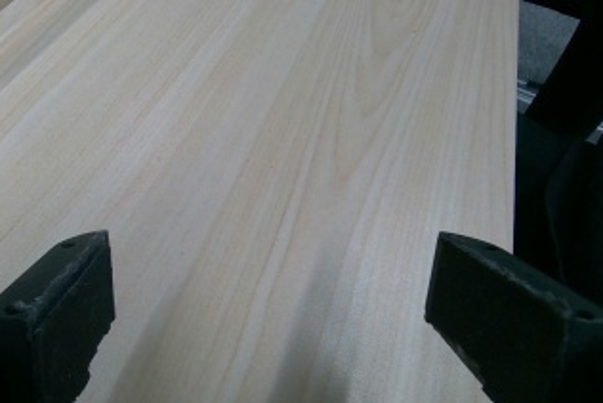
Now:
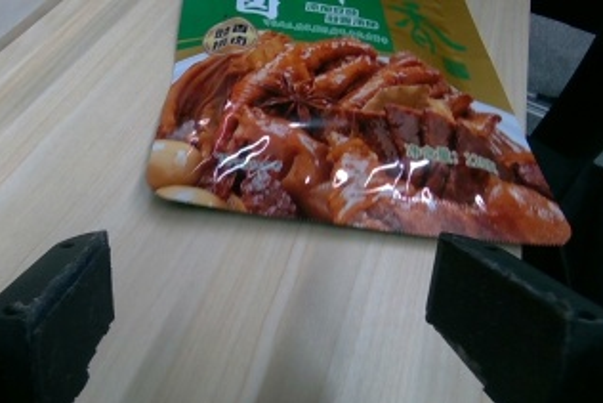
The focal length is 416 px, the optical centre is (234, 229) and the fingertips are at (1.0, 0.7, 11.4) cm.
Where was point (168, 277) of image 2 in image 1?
[157, 247]
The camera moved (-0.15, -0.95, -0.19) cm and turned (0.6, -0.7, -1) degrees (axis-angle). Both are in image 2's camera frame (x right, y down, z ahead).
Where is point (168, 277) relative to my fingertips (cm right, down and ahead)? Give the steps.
Same point in image 1: (157, 247)
Lens distortion: small
Without the rotation = (157, 247) rotated by (-0.6, 0.7, 1) degrees = (162, 250)
Shift in y = 250 - 277 = -27 px
Pixels from centre = 250 - 229 = 21 px
Depth = (focal length * move down - pixels from centre * move ahead) / shift = (416 * (-0.95) - 21 * (-0.19)) / (-27) = (-395.2 - (-3.99)) / (-27) = -391.21 / (-27) = 14.5 cm
Right of the camera = (x - centre x) * depth / focal length = (168 - 234) * 14.5 / 416 = -2.3 cm
Down from the camera = (y - centre y) * depth / focal length = (277 - 229) * 14.5 / 416 = 1.7 cm
From the fingertips = (right, down, depth) - fingertips = (-2.3, 1.7, 14.5) - (1.0, 0.7, 11.4) = (-3.3, 1.0, 3.1) cm
Between the fingers? no
